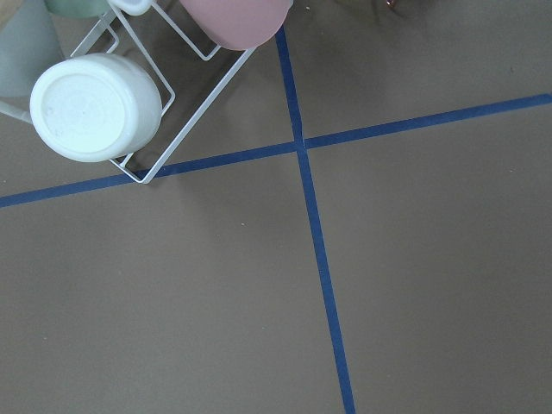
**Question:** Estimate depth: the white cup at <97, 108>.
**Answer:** 22.8 cm

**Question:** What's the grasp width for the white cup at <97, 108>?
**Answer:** 5.7 cm

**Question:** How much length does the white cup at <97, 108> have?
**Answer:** 8.3 cm

